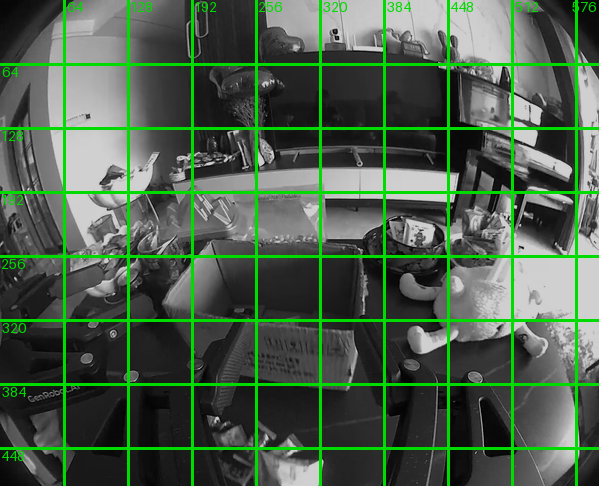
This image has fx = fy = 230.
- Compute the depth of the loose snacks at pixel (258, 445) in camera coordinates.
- 0.7 ft
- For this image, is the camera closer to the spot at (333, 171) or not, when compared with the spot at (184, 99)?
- Yes
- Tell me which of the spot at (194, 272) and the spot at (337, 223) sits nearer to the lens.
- The spot at (194, 272)
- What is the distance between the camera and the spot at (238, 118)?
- 4.4 ft
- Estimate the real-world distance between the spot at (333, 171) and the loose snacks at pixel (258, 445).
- 4.4 ft
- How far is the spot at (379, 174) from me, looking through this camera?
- 4.2 ft
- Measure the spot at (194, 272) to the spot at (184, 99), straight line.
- 12.4 ft
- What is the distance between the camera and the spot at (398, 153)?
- 4.8 ft
